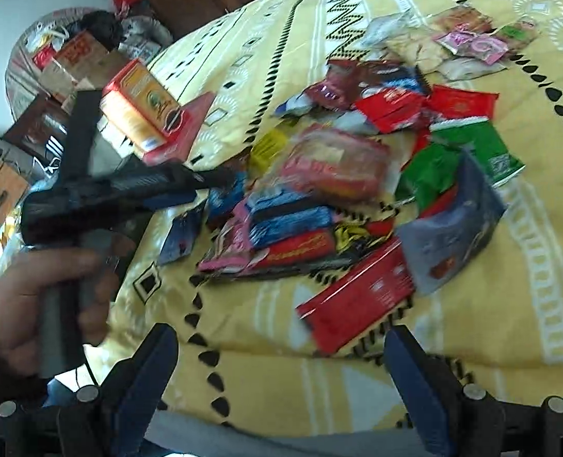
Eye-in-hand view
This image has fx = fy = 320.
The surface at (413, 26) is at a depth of 12.0 in.
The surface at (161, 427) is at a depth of 8.6 in.
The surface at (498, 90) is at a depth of 8.5 in.
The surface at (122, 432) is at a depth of 2.3 in.
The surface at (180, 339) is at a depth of 9.4 in.
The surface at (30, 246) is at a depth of 6.3 in.
